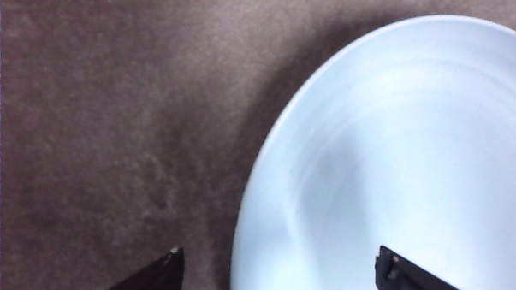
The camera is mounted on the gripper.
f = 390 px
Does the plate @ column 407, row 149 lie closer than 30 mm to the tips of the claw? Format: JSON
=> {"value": false}
